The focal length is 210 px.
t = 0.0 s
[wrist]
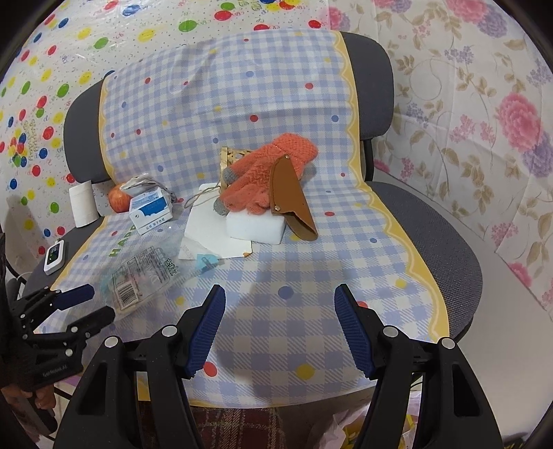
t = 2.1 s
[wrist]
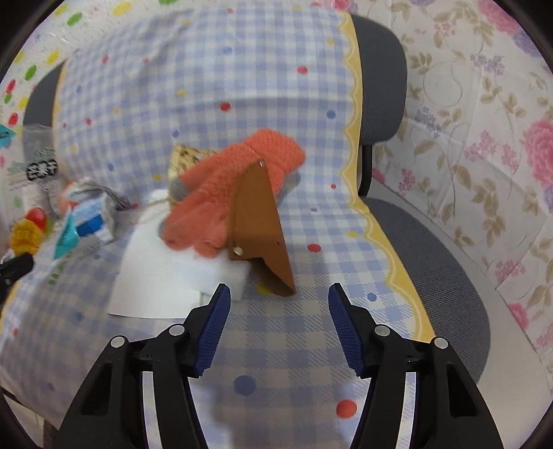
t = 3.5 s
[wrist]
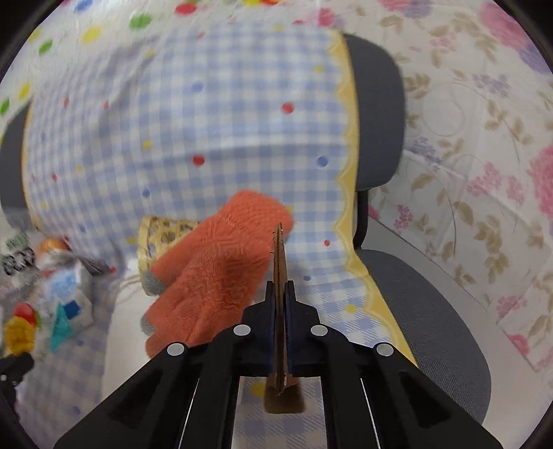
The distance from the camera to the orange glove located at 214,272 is 176 mm.
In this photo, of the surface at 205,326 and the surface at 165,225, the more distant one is the surface at 165,225.
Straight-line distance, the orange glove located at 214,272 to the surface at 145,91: 244 mm.
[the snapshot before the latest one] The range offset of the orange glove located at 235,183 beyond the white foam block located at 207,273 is 43 mm.
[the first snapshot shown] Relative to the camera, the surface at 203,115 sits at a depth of 353 mm.
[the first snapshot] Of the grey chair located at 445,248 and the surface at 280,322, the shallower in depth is the surface at 280,322.
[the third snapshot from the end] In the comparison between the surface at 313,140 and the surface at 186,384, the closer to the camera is the surface at 186,384.
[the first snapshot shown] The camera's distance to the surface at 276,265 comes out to 234 mm.
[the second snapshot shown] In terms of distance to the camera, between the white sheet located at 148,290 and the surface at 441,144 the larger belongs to the surface at 441,144.
